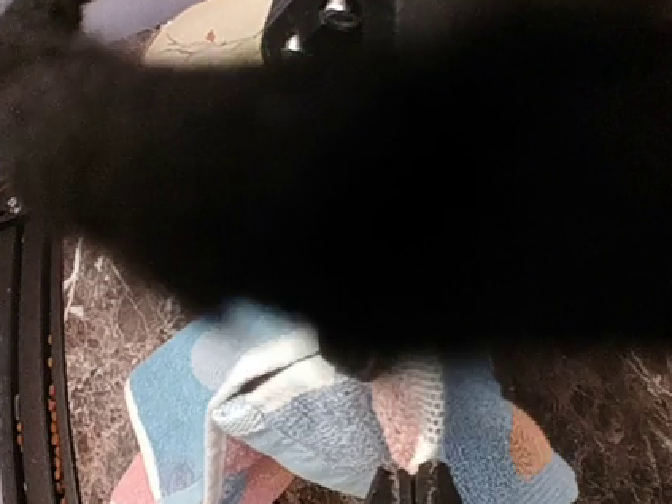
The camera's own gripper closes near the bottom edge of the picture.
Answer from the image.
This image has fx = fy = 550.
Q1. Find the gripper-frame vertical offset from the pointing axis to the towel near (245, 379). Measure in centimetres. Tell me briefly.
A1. You need 0.6 cm up.

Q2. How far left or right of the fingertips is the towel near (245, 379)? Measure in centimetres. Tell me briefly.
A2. 3.6 cm left.

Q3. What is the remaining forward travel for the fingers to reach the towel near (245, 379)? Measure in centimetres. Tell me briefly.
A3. 2.2 cm ahead.

